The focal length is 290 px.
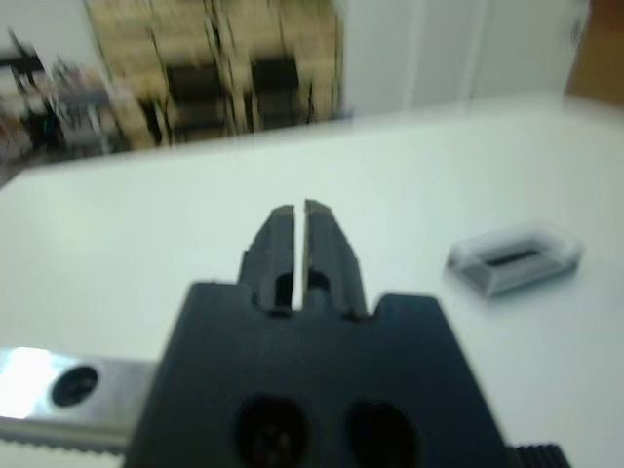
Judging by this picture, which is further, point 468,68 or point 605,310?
point 468,68

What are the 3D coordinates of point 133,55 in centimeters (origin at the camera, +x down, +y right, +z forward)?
(-203.0, -184.6, 319.2)

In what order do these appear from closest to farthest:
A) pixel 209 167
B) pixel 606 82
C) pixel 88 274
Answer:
pixel 88 274, pixel 209 167, pixel 606 82

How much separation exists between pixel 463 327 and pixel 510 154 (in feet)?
1.73

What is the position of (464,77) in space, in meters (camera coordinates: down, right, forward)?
(-1.589, 1.672, 2.860)

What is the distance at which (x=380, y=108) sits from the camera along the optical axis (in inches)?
122.47

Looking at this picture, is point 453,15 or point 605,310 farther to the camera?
point 453,15

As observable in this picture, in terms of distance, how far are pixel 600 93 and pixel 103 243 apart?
2.51 meters

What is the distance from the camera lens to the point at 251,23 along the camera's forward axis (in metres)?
3.02

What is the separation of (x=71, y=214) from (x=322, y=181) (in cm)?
44.3

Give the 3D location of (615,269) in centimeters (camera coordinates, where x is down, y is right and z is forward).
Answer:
(3.3, 31.5, 27.3)

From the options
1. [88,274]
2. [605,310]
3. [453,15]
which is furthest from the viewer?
[453,15]

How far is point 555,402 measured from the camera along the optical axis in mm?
175

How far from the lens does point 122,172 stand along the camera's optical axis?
679 millimetres

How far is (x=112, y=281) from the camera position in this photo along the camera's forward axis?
1.063 feet

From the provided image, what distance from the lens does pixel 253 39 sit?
3079mm

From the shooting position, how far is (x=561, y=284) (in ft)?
0.86

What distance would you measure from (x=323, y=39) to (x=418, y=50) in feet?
3.21

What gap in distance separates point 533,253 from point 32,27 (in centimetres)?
452.7

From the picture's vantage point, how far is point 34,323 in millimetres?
276

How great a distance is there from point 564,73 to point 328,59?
6.836 feet

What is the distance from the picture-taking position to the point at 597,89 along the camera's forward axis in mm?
1611

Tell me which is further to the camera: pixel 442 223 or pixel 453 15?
pixel 453 15
